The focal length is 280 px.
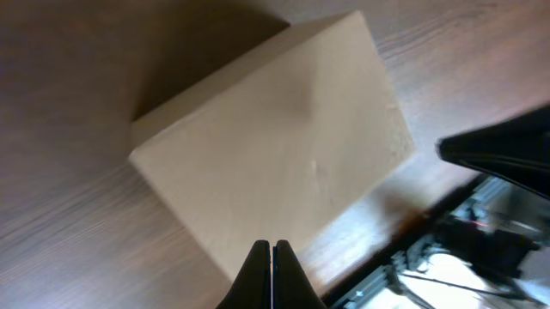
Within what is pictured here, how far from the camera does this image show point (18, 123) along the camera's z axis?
0.732 ft

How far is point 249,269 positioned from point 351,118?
0.182 metres

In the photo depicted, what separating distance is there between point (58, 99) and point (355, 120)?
24.7cm

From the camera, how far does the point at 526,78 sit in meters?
0.531

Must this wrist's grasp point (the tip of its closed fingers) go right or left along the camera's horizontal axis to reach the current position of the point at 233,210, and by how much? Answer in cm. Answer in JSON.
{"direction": "left", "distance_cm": 3.0}

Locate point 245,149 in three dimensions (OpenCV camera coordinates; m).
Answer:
(-0.022, -0.004, 0.199)

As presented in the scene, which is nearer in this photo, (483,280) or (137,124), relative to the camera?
(137,124)

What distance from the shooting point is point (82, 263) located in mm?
274

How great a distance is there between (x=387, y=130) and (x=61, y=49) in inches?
10.88

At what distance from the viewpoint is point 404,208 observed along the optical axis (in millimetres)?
480

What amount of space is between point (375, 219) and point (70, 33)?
17.64 inches

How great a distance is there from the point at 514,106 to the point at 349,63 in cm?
52.2

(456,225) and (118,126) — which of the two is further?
(456,225)

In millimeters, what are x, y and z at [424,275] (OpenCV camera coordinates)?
(272, 222, 509)

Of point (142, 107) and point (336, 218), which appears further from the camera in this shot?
point (142, 107)

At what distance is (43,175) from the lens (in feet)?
0.788

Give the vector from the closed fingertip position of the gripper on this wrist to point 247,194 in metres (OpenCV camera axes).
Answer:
(-0.020, -0.005, 0.108)

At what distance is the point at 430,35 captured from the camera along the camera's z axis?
1.283 ft

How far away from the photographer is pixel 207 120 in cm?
18.6

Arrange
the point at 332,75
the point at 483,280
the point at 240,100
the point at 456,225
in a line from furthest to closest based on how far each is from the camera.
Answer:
1. the point at 456,225
2. the point at 483,280
3. the point at 332,75
4. the point at 240,100

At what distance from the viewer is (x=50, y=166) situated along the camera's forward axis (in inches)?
9.47

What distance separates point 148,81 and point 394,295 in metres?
0.532

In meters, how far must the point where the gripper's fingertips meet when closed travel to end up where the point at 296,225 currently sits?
0.127

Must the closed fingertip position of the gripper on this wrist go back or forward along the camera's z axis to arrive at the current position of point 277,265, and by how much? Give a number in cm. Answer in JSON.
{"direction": "back", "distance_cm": 2.0}

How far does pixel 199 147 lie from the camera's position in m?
0.187

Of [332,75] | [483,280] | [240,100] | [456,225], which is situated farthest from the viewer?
[456,225]

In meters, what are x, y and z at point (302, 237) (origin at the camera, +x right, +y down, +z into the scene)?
(0.021, 0.065, 0.222)
